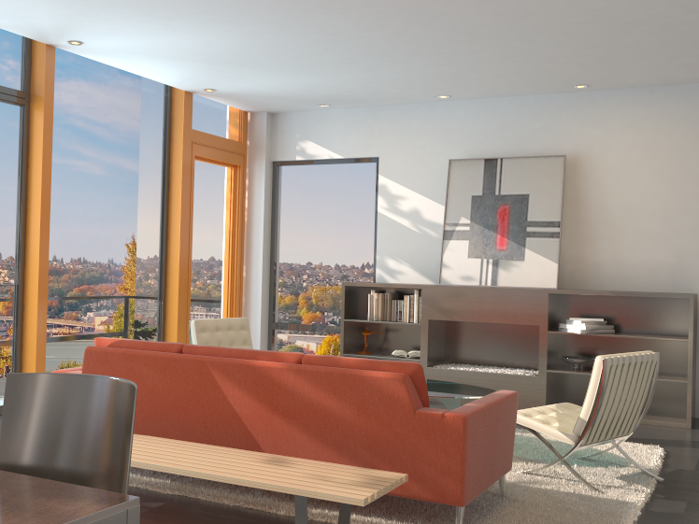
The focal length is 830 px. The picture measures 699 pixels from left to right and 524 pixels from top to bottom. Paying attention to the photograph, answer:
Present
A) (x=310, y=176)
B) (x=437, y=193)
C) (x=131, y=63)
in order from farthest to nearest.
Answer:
(x=310, y=176)
(x=437, y=193)
(x=131, y=63)

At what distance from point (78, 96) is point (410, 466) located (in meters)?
5.19

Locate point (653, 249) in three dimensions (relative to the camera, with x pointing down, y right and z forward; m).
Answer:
(-0.12, 2.92, 8.08)

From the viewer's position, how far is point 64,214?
7.46 meters

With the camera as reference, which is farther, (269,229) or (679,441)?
(269,229)

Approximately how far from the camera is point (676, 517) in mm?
4556

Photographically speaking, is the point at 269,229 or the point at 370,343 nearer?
the point at 370,343

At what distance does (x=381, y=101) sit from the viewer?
9.07 meters

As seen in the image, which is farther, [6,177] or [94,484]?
[6,177]

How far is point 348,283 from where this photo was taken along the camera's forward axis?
870 centimetres

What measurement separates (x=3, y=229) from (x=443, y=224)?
4.31m

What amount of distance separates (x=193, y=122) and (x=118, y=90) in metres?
1.15

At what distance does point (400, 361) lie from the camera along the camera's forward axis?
13.4 ft

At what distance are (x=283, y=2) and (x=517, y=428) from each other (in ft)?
12.9

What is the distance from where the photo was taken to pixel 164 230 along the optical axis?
874 cm

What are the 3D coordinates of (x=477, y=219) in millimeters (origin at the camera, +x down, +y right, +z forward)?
(-442, 1317, 8568)

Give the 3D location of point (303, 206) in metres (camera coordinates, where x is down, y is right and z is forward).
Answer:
(-0.65, -0.55, 9.81)

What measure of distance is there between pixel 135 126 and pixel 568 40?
427 cm

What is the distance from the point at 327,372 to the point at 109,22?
12.1ft

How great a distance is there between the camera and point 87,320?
7.76 m

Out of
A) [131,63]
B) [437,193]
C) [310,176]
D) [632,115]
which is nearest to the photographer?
[131,63]

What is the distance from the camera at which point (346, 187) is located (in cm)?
958

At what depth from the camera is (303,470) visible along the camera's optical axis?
3.84 metres
